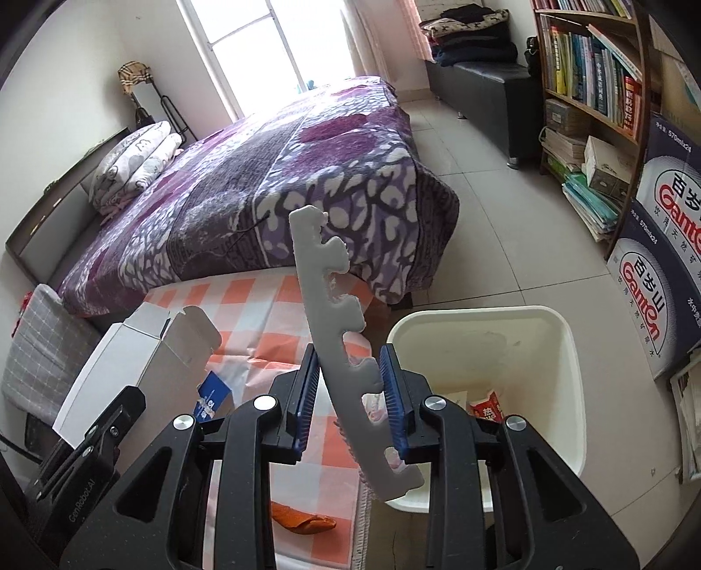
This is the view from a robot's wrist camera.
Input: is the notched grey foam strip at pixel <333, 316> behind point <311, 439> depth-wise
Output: no
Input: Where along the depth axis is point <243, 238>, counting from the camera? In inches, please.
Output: approximately 18.1 inches
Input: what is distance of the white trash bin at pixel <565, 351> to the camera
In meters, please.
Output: approximately 0.230 meters
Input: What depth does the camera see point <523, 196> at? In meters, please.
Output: approximately 0.769 meters
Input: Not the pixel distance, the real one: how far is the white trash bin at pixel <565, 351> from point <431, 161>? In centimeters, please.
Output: approximately 104.6 centimeters
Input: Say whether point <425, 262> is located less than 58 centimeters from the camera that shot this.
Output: yes
